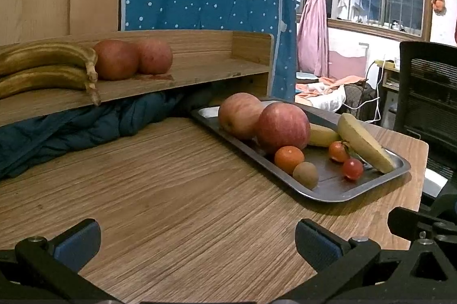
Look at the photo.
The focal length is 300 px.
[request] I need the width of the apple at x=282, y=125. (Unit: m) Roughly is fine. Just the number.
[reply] 0.06
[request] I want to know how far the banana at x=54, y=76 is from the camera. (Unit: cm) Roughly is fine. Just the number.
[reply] 36
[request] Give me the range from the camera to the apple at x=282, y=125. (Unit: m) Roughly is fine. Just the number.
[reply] 0.32
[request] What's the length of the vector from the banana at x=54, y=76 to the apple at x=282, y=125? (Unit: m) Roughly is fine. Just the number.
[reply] 0.29
